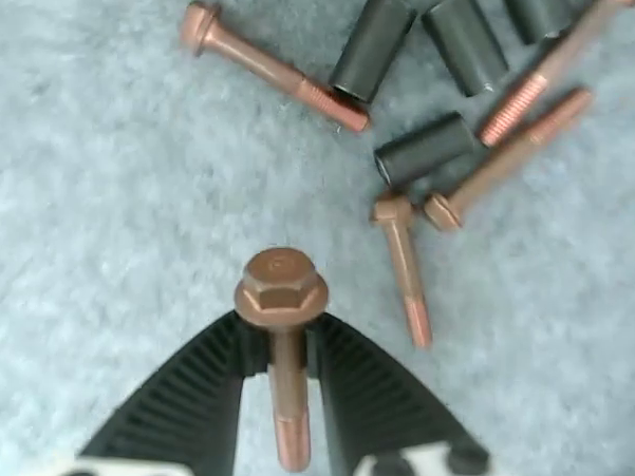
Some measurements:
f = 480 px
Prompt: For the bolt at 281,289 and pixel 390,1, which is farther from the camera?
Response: pixel 390,1

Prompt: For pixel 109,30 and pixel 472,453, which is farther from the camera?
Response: pixel 109,30

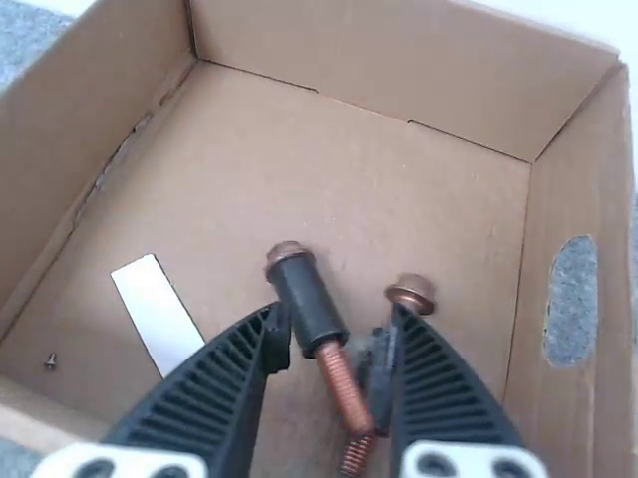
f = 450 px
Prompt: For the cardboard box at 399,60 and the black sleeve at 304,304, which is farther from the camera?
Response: the cardboard box

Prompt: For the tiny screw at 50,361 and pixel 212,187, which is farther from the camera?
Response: pixel 212,187

